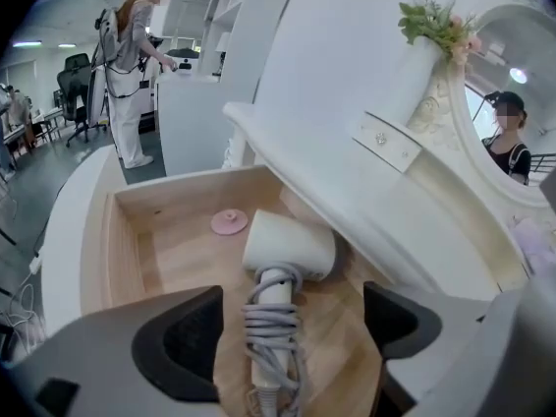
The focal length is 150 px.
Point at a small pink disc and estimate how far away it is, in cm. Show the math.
Location: (229, 222)
Edges: (229, 208), (229, 235)
Size in pixels = 235 - 208 = 27 px
Real size ~ 3.9 cm
Depth = focal length * real size / size in pixels = 150 * 3.9 / 27 = 21.7 cm
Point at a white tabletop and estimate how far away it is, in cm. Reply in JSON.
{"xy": [374, 208], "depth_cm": 13.1}
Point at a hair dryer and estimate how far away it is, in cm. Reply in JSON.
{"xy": [276, 292], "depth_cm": 12.8}
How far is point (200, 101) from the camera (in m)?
0.631
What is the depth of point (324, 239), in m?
0.167
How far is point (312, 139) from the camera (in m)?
0.227
